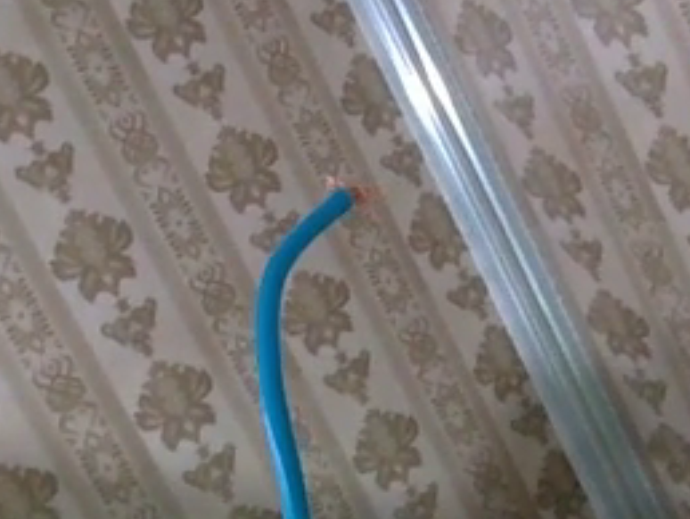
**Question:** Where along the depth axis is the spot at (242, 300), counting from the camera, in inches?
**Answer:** Roughly 33.4 in from the viewpoint.

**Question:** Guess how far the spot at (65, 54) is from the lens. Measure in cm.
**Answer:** I'd say 77.6 cm.

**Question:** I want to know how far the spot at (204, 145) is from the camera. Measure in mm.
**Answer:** Roughly 831 mm.

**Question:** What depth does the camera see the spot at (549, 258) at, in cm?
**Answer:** It's about 93.5 cm away.

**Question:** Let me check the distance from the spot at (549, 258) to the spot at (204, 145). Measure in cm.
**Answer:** Just about 32.3 cm.

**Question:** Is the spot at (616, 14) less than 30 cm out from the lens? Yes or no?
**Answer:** No

